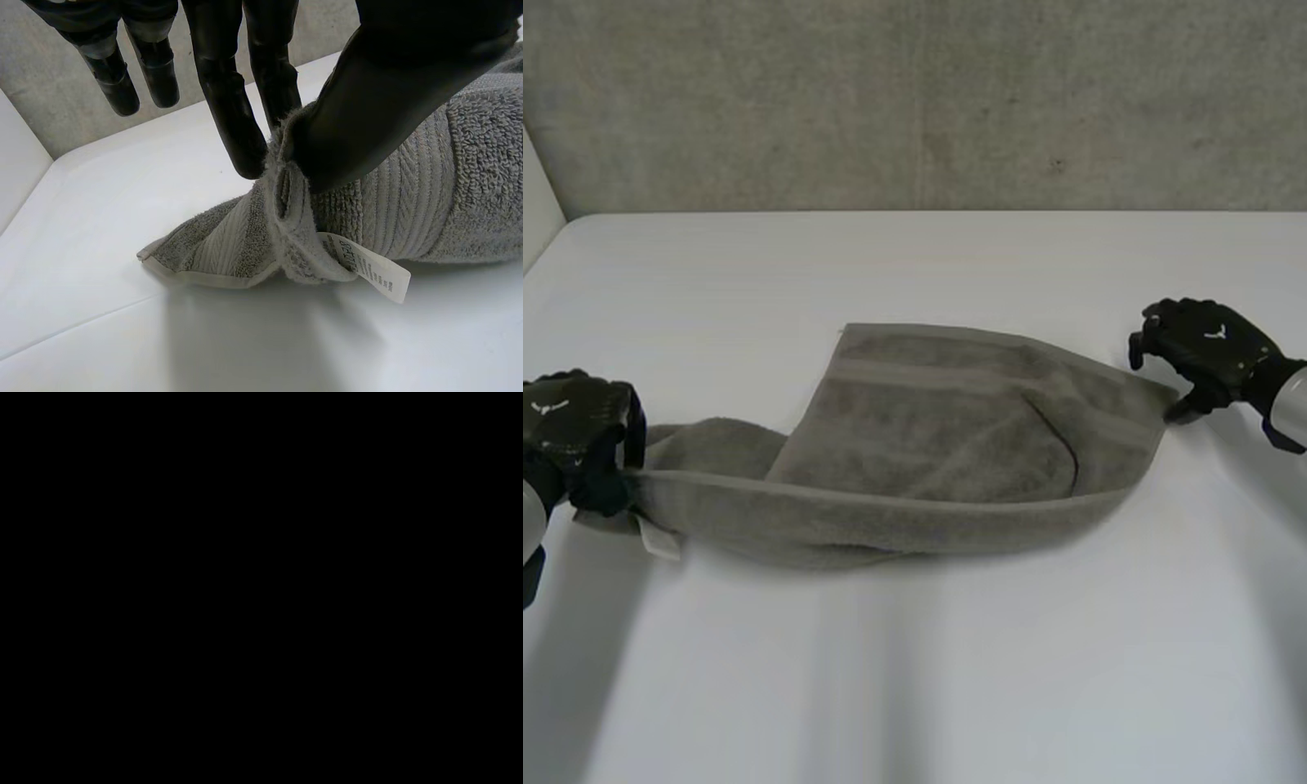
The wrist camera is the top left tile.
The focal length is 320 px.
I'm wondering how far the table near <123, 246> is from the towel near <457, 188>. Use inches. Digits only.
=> 11.3
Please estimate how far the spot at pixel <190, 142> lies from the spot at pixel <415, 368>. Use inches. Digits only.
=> 17.0
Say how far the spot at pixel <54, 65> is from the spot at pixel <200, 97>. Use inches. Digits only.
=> 11.1
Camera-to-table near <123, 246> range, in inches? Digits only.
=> 12.4
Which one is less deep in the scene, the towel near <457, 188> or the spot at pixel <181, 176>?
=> towel near <457, 188>
